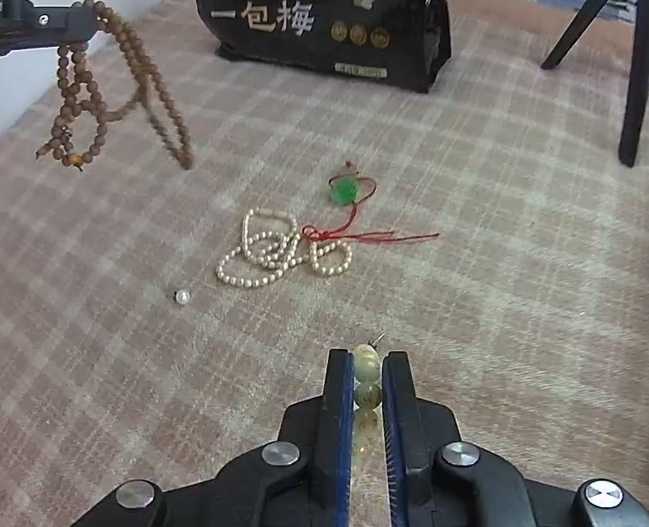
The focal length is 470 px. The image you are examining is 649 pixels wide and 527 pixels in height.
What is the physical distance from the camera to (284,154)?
0.331 meters

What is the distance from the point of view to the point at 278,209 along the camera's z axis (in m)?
0.301

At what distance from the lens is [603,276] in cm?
23.6

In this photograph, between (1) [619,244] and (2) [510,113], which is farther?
(2) [510,113]

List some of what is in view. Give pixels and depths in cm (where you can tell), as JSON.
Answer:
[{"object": "loose pearl", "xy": [181, 297], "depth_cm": 26.5}, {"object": "plaid blanket", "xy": [51, 357], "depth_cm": 25.9}, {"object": "white pearl necklace", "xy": [279, 250]}, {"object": "black snack bag", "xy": [326, 8], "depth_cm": 34.6}, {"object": "tripod", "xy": [644, 17], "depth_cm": 23.8}, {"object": "pale yellow-green bead bracelet", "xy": [365, 372]}]

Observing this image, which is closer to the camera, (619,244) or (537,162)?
(619,244)

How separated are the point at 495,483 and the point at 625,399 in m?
0.174

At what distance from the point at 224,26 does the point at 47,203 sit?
23.2 cm

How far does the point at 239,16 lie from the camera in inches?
15.26

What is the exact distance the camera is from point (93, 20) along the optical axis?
0.642 ft

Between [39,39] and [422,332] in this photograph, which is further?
[422,332]

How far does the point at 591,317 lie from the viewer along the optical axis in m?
0.223

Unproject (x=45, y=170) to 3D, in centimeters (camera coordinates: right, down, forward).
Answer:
(-25.9, -8.1, 36.8)

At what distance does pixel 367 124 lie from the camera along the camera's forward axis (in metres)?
0.341

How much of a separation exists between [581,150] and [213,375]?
0.291 meters

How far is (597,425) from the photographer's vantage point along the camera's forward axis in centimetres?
18.9

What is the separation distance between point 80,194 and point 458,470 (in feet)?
1.171

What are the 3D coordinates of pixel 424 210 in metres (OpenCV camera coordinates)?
(0.062, -0.032, 0.283)
